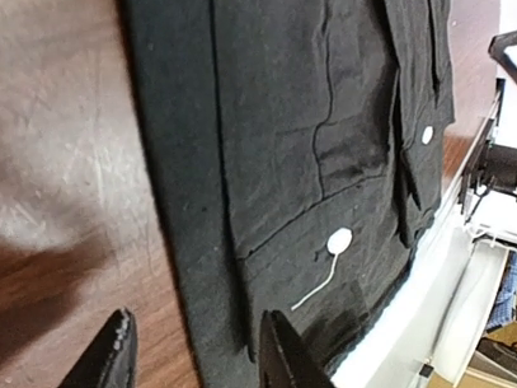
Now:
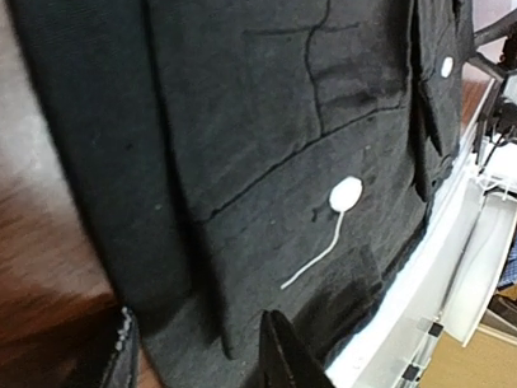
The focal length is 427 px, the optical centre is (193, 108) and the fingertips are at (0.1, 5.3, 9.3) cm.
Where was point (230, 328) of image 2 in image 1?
[255, 338]
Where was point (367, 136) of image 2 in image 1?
[356, 199]
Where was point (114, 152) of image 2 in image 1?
[195, 213]
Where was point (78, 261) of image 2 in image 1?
[162, 284]
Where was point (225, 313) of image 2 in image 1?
[252, 326]
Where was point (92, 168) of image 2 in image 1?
[181, 224]
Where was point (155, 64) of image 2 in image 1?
[222, 158]
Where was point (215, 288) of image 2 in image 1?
[246, 306]
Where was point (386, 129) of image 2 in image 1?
[371, 192]
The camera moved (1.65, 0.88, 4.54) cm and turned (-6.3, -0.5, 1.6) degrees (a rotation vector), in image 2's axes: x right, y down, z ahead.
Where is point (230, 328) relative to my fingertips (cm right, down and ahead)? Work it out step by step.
Match in image 1: (255, 338)
Lens distortion: too large to triangulate
Depth by eye ≈ 10.9 cm
Right of the camera ≈ 1.0 cm
Down from the camera ≈ 6.2 cm
Offset = (right, down, depth) − fingertips = (1.0, 6.2, 10.9) − (0.1, 5.3, 9.3) = (0.9, 0.9, 1.6) cm
If I closed now, would that point be between the fingertips? maybe
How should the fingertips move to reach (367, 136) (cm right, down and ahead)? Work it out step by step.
Match in image 1: (356, 199)
Lens distortion: too large to triangulate
Depth by eye ≈ 13.6 cm
Right of the camera ≈ 5.9 cm
Down from the camera ≈ 1.0 cm
Offset = (right, down, depth) − fingertips = (5.9, 1.0, 13.6) − (0.1, 5.3, 9.3) = (5.8, -4.3, 4.3) cm
If I closed now, would that point be between the fingertips? no
